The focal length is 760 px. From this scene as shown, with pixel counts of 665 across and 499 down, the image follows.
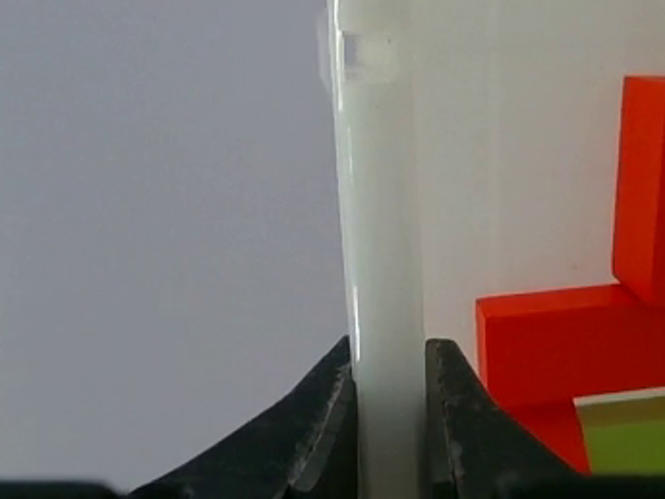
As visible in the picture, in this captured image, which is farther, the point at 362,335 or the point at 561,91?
the point at 561,91

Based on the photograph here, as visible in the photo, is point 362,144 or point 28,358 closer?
point 362,144

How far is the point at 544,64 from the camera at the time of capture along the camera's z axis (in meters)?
0.180

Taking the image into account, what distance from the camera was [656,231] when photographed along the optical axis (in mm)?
170

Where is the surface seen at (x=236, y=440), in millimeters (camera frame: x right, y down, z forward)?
(-11, 23, 94)

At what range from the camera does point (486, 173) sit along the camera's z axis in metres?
0.188

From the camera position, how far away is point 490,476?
0.078 m

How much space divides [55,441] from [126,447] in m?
0.047

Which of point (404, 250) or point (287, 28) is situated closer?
point (404, 250)

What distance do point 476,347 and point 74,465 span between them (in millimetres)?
421

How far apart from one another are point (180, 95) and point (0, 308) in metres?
0.187

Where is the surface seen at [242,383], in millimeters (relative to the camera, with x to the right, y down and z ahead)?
(-62, 95, 545)

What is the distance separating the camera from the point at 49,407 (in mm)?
540

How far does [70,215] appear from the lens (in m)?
0.536

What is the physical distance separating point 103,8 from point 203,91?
8.6 centimetres

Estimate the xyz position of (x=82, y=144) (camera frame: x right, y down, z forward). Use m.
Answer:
(-0.167, -0.071, 0.534)

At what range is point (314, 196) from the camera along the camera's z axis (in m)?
0.525

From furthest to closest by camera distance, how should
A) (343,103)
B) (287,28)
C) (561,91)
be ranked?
1. (287,28)
2. (561,91)
3. (343,103)

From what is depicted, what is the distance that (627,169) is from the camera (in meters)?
0.183

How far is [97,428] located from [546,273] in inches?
16.76

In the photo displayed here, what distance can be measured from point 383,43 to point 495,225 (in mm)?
104

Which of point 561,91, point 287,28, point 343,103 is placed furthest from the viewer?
point 287,28

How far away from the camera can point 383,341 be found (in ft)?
0.357
